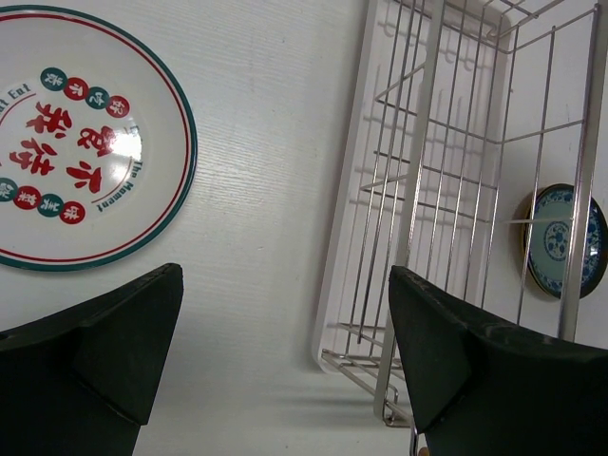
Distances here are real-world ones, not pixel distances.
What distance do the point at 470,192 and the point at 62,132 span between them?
16.96 inches

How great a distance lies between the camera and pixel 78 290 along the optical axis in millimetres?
309

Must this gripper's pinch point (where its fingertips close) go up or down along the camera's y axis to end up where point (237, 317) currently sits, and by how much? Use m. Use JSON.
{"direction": "down", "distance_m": 0.065}

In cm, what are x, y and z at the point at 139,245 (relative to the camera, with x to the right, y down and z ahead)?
(-13.2, 1.2, 31.2)

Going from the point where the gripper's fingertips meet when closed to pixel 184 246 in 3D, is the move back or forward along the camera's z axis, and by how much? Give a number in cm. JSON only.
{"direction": "forward", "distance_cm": 18.9}

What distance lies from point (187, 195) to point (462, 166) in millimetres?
309

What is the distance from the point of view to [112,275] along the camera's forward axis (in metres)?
0.318

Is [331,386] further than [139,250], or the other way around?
[331,386]

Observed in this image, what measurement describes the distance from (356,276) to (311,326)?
0.225 ft

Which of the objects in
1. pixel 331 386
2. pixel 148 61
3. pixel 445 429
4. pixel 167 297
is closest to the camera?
pixel 445 429

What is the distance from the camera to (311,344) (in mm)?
378

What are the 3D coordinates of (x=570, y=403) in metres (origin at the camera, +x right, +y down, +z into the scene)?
(0.039, 0.025, 0.053)

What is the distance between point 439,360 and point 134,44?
328 mm

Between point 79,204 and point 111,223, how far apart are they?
1.12 inches

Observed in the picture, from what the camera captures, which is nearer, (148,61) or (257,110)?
(148,61)

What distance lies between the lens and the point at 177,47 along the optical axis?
13.30 inches

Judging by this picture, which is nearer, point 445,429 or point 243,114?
point 445,429

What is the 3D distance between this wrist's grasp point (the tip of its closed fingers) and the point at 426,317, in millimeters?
62

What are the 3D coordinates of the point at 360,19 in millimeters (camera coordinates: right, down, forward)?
(69, -230, 402)

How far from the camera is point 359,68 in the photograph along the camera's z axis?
15.50 inches

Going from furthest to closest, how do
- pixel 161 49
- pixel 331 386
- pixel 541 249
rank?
pixel 541 249
pixel 331 386
pixel 161 49

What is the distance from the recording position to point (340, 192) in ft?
1.262

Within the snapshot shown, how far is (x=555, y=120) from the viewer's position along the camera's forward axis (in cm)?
50.6

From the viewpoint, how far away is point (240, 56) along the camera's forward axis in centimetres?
35.8

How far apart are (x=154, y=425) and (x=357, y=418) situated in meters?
0.205

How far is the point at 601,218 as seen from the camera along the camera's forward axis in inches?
19.84

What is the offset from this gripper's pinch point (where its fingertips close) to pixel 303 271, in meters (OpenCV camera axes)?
(0.012, 0.023, 0.228)
